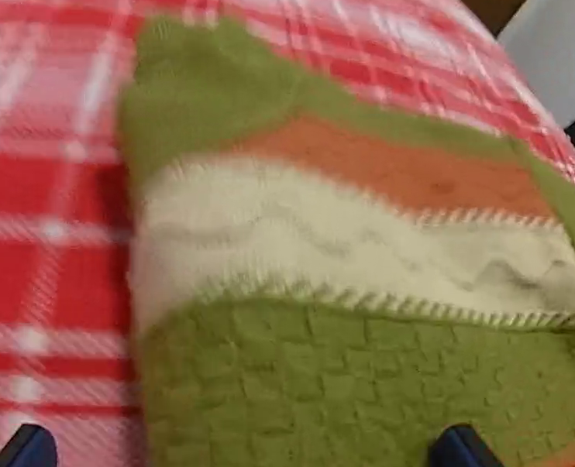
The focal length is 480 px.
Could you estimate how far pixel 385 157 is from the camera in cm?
17.4

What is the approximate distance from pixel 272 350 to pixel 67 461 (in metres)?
0.064

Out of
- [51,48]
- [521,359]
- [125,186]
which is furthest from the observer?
[51,48]

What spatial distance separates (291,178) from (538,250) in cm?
10.3

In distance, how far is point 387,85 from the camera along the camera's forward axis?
30.9 cm

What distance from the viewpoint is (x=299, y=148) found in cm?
14.8

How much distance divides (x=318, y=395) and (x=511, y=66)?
56.7cm

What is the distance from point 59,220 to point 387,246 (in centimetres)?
10.6

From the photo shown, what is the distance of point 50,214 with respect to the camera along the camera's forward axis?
5.80 inches

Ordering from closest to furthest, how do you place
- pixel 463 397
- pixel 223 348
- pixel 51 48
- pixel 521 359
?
pixel 223 348
pixel 463 397
pixel 521 359
pixel 51 48

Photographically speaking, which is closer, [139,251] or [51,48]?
[139,251]

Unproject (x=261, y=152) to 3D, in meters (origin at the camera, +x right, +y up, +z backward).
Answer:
(-0.007, 0.024, -0.137)

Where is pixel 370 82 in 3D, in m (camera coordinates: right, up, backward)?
(0.056, 0.100, -0.301)

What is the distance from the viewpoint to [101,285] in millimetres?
140

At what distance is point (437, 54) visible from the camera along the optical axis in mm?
399

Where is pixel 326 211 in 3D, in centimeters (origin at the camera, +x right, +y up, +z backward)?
(1.1, 0.6, -13.2)

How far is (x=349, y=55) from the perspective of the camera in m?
0.315

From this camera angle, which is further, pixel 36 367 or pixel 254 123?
pixel 254 123

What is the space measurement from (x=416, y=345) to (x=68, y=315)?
0.327 ft

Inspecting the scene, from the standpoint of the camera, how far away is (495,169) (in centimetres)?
19.0

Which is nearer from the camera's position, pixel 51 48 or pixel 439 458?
pixel 439 458

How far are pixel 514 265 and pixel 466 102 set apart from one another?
233 mm

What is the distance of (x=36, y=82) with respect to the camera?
183mm
